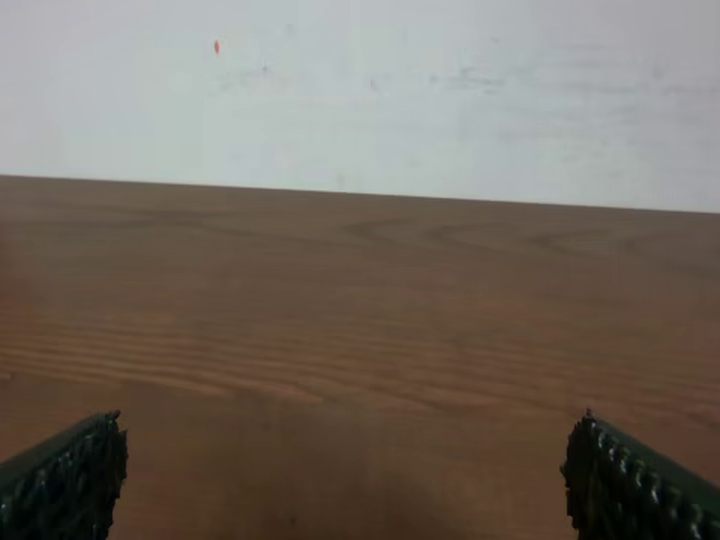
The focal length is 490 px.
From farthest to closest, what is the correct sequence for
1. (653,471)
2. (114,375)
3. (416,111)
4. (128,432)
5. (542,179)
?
(542,179), (416,111), (114,375), (128,432), (653,471)

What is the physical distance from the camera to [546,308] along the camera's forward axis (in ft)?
1.385

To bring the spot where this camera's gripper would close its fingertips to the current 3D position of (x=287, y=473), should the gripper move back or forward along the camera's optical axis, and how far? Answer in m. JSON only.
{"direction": "forward", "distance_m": 0.180}

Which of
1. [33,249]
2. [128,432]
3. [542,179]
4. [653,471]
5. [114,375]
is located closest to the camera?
[653,471]

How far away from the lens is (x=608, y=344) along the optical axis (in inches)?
15.10

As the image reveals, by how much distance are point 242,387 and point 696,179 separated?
1.921ft

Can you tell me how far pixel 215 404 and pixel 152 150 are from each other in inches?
15.90

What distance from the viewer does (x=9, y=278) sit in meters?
0.430

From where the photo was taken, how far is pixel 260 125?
578mm

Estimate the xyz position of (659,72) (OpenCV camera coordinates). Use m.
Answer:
(0.325, -0.215, 0.532)

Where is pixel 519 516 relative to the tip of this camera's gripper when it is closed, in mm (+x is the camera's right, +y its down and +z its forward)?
(87, 97, 163)

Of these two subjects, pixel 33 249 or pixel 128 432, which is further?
pixel 33 249

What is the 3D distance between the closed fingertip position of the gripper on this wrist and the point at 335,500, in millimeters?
190

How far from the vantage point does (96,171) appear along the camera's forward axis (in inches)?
24.32

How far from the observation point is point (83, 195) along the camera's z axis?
58.9 centimetres

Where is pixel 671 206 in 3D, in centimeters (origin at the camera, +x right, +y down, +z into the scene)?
(38.8, -8.0, 61.2)

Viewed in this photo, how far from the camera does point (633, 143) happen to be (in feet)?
1.880

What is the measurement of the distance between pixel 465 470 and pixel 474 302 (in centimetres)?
17.3

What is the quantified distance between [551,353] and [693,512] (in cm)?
32.7

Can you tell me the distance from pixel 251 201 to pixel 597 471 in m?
0.545

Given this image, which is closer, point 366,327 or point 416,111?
point 366,327

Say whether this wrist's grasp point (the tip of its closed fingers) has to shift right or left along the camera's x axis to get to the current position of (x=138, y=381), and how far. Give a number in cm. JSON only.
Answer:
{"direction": "left", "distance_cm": 14.9}

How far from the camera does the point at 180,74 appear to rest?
1.809 ft

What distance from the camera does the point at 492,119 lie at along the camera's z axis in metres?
0.563

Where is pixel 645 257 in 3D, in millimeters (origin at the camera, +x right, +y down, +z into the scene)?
(294, -13, 505)

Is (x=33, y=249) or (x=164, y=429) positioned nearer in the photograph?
(x=164, y=429)

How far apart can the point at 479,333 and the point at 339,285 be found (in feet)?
0.424
